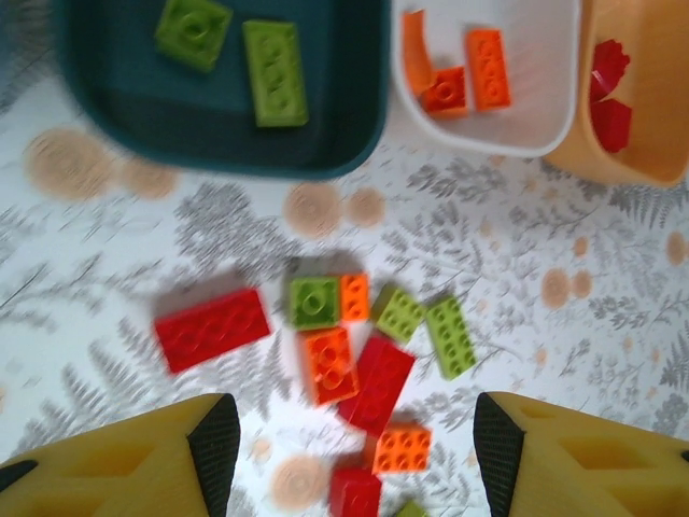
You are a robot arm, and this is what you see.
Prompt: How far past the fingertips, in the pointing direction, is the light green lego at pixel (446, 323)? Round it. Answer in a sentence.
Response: The along-axis distance from the fingertips to the light green lego at pixel (446, 323) works out to 21 cm.

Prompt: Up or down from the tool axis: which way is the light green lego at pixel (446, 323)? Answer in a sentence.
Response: In gripper coordinates, pointing straight at the light green lego at pixel (446, 323) requires the gripper to move down.

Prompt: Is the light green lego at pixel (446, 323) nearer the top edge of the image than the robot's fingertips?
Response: Yes.

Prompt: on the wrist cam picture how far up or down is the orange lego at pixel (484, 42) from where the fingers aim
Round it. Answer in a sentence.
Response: According to the wrist camera, the orange lego at pixel (484, 42) sits relative to the claw's center line at 8 cm up.

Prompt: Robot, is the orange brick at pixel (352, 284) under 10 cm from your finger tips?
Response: no

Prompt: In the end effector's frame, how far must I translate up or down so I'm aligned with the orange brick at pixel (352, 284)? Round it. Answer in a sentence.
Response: The TCP, moving up or down in the gripper's own frame to center on the orange brick at pixel (352, 284), needs to go 6 cm down.

